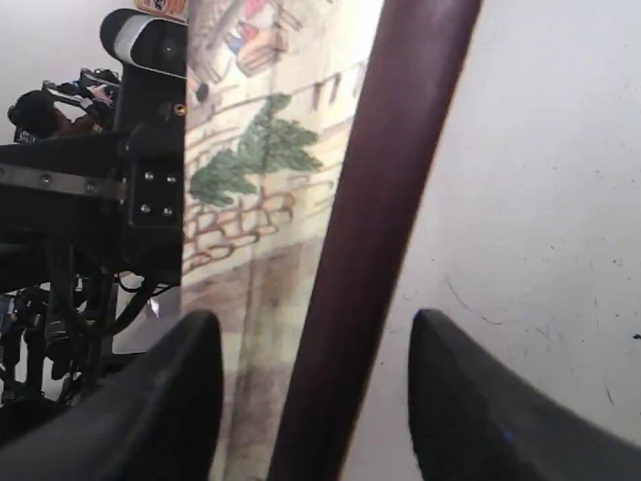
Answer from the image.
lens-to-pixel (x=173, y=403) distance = 86 mm
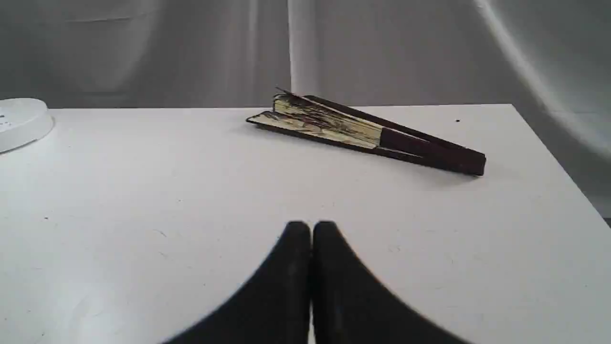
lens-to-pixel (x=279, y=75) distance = 1403 mm
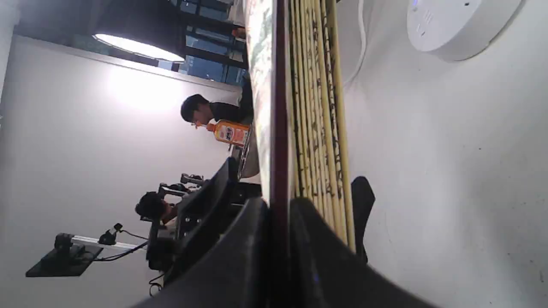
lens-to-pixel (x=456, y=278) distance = 296 mm
